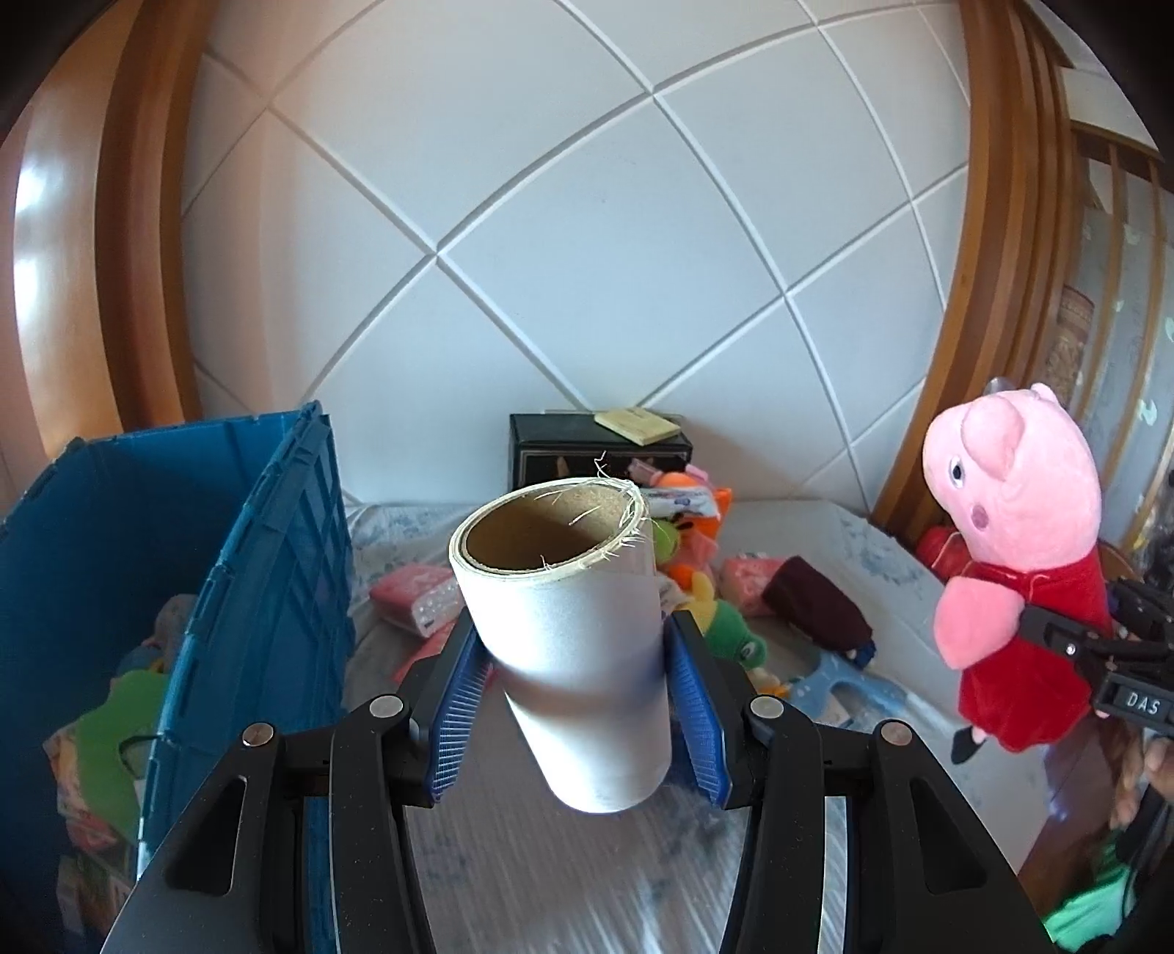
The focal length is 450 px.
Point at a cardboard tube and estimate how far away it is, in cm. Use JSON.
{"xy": [588, 624], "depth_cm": 9.0}
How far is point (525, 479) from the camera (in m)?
0.688
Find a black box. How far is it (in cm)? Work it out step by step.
Position in the image: (540, 439)
Edges: (510, 451), (692, 447)
Apparent span = √((692 - 510)² + (451 - 447)²) = 182 px
True span ≈ 28.6 cm
Depth = focal length × true span / apparent span = 450 × 28.6 / 182 = 70.7 cm
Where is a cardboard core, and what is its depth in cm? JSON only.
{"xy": [532, 531], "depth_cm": 12.3}
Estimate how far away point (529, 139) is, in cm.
50.7
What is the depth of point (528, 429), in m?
0.694
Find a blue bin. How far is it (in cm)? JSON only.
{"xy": [226, 511], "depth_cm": 43.2}
